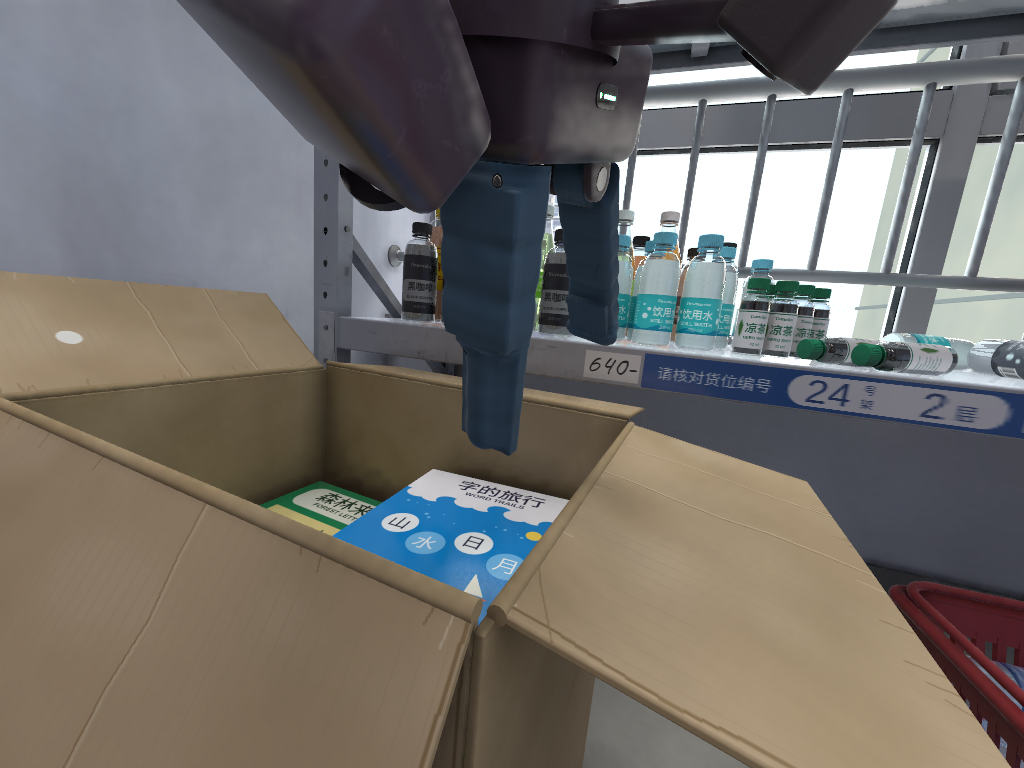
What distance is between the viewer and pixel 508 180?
0.482 feet

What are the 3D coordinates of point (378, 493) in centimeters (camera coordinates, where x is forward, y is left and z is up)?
(52.9, 17.6, -14.5)

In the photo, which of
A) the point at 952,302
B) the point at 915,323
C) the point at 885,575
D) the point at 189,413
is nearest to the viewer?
the point at 189,413

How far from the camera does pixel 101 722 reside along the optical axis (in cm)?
14.2

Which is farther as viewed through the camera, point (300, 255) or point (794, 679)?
point (300, 255)

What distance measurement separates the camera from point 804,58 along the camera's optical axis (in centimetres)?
8.9

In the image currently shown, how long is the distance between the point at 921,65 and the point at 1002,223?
4.46 metres

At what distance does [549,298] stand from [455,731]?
556mm

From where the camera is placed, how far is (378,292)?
77.8cm

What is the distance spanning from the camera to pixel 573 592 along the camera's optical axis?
0.462 ft

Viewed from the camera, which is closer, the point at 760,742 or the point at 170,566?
the point at 760,742

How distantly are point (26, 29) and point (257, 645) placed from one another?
2.432 feet

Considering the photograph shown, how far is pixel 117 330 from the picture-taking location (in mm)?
385

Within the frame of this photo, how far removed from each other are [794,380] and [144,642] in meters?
0.56

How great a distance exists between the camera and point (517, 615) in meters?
0.12

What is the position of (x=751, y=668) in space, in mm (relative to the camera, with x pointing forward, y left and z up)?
(125, -75, -89)

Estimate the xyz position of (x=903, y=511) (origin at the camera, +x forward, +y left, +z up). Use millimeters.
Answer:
(813, -795, -259)

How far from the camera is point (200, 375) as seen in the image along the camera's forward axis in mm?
408

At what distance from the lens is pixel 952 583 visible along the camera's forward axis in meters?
0.80

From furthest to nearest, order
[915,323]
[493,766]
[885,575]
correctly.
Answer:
[915,323], [885,575], [493,766]

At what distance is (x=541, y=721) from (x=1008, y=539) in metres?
1.09

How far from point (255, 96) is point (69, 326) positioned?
0.57 m

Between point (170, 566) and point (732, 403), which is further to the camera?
point (732, 403)
